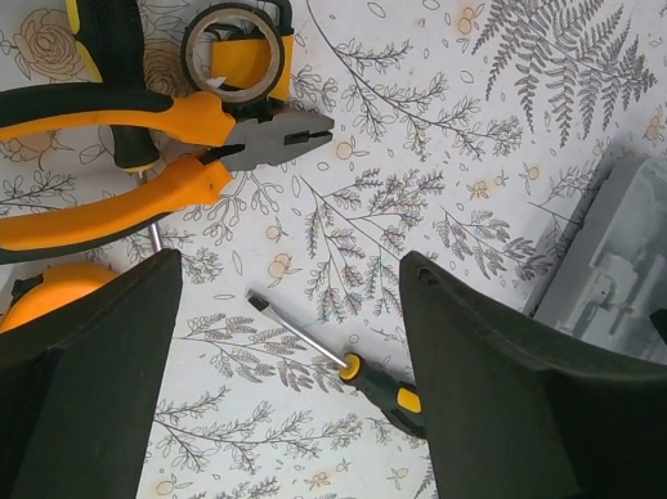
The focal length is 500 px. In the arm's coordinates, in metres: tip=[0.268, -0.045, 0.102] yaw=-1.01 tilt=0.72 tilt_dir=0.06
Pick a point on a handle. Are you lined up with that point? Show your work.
Handle: at (187, 183)
Going straight down, the gripper lands at: (224, 200)
Error right in the picture ≈ -0.016 m
Error up in the picture ≈ 0.010 m
Picture right, in the arm's axes = (cos(yaw), sin(yaw)) = (cos(-1.01), sin(-1.01)) = (0.532, -0.847)
Picture up, in the arm's axes = (-sin(yaw), cos(yaw)) = (0.847, 0.532)
Move = error right × picture right + error up × picture up = -0.016 × (0.532, -0.847) + 0.010 × (0.847, 0.532) = (0.000, 0.019) m
Target = tip + move = (0.268, -0.045) + (0.000, 0.019) = (0.268, -0.026) m
Distance to move = √(0.000² + 0.019²) = 0.019 m
Lined up (within 0.02 m)? 0.019 < 0.02, so yes
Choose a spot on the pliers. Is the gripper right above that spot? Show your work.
Pliers: at (281, 133)
Going straight down, the gripper lands at: (224, 200)
Error right in the picture ≈ 0.027 m
Error up in the picture ≈ 0.027 m
Picture right, in the arm's axes = (cos(yaw), sin(yaw)) = (cos(-1.01), sin(-1.01)) = (0.532, -0.847)
Picture up, in the arm's axes = (-sin(yaw), cos(yaw)) = (0.847, 0.532)
Move = error right × picture right + error up × picture up = 0.027 × (0.532, -0.847) + 0.027 × (0.847, 0.532) = (0.037, -0.009) m
Target = tip + move = (0.268, -0.045) + (0.037, -0.009) = (0.305, -0.054) m
Distance to move = √(0.037² + (-0.009)²) = 0.038 m
Lined up (within 0.02 m)? 0.038 ≥ 0.02, so no
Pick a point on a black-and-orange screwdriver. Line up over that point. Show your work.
Black-and-orange screwdriver: at (395, 396)
Going straight down, the gripper lands at: (224, 200)
Error right in the picture ≈ 0.096 m
Error up in the picture ≈ -0.126 m
Picture right, in the arm's axes = (cos(yaw), sin(yaw)) = (cos(-1.01), sin(-1.01)) = (0.532, -0.847)
Picture up, in the arm's axes = (-sin(yaw), cos(yaw)) = (0.847, 0.532)
Move = error right × picture right + error up × picture up = 0.096 × (0.532, -0.847) + (-0.126) × (0.847, 0.532) = (-0.056, -0.148) m
Target = tip + move = (0.268, -0.045) + (-0.056, -0.148) = (0.212, -0.193) m
Distance to move = √((-0.056)² + (-0.148)²) = 0.158 m
Lined up before the move (within 0.02 m)? 0.158 ≥ 0.02, so no
